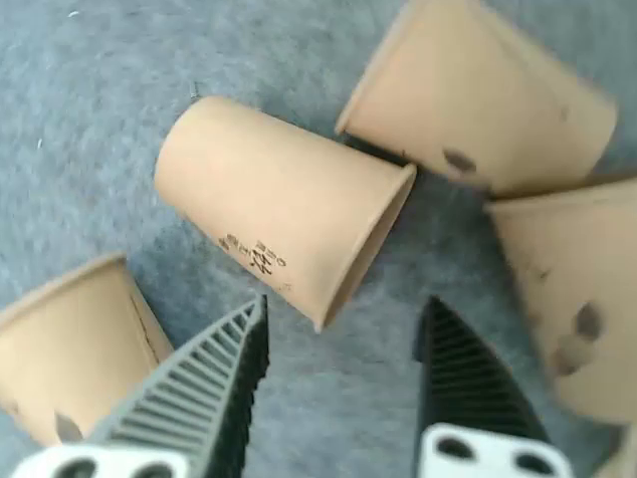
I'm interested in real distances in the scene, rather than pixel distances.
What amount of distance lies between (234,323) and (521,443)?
0.217 ft

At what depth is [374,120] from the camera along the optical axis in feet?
0.543

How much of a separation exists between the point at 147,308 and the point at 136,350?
0.021m

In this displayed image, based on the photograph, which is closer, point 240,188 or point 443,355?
point 443,355

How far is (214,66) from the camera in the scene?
219 mm

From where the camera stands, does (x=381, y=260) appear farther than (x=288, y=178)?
Yes

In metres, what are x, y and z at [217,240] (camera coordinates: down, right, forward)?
(0.001, -0.038, 0.169)

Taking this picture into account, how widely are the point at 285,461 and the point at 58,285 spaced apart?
0.131 m

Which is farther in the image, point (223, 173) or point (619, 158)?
point (619, 158)

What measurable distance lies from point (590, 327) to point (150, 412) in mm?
143

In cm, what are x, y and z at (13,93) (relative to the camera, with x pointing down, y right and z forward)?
(-7.2, -15.1, 22.5)

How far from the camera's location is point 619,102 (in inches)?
8.13

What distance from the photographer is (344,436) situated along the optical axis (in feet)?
0.708

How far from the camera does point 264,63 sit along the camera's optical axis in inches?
8.54

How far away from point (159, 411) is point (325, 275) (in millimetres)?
69

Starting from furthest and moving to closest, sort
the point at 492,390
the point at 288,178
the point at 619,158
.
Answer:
the point at 619,158
the point at 288,178
the point at 492,390

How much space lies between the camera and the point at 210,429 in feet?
0.266

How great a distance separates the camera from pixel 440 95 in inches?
6.02

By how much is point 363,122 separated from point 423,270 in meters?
0.080

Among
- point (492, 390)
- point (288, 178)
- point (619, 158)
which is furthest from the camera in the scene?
point (619, 158)

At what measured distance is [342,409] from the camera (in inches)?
8.48

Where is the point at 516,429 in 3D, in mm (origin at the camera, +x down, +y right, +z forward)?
(34, 36, 82)

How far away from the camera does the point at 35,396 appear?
0.162 m
